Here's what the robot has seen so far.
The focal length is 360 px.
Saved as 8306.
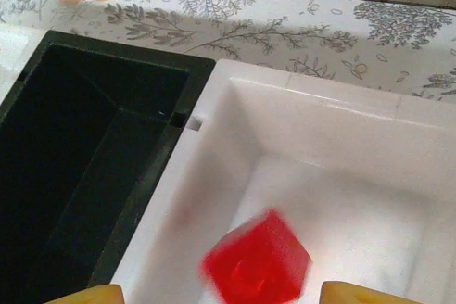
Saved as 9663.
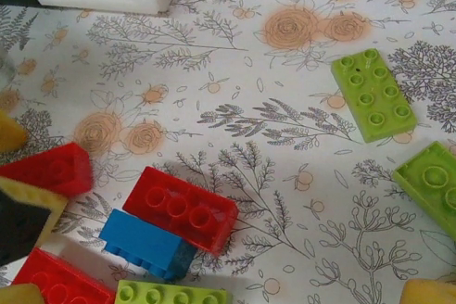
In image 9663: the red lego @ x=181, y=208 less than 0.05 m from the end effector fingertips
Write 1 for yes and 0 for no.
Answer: 0
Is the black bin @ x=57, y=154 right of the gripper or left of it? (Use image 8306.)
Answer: left
